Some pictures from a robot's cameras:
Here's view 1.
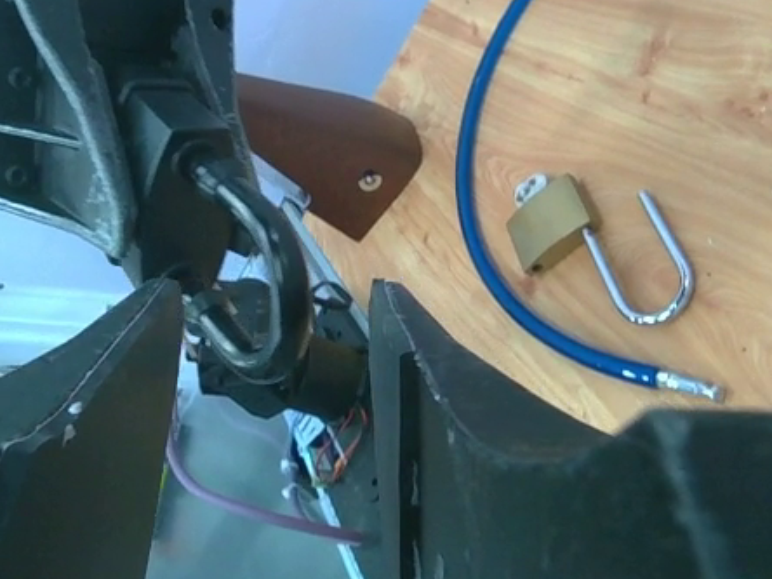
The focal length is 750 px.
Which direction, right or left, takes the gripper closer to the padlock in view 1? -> right
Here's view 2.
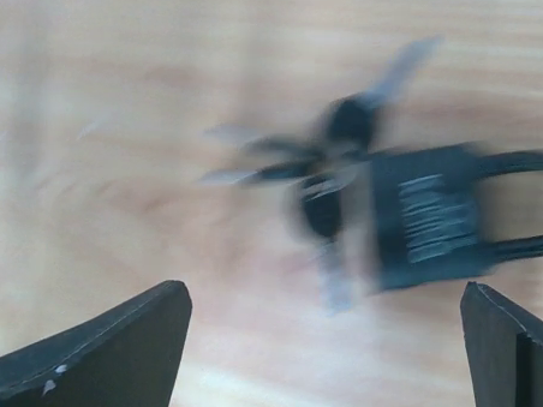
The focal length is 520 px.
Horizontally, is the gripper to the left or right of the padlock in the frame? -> left
